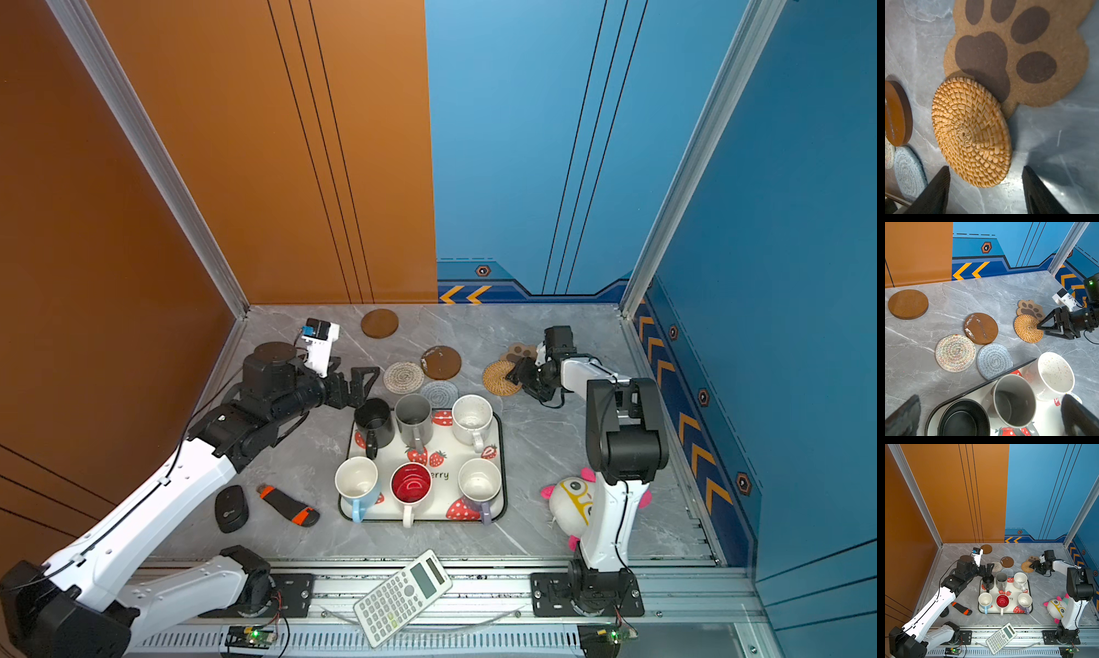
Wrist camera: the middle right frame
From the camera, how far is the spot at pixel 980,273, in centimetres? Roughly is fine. About 62 centimetres.
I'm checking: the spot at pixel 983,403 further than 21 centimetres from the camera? Yep.
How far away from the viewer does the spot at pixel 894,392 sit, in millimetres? About 315 millimetres.
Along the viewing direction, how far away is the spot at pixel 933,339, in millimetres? About 403 millimetres.
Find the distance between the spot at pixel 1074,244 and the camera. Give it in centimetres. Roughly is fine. About 70 centimetres.
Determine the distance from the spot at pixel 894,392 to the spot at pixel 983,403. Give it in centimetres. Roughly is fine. About 20 centimetres.
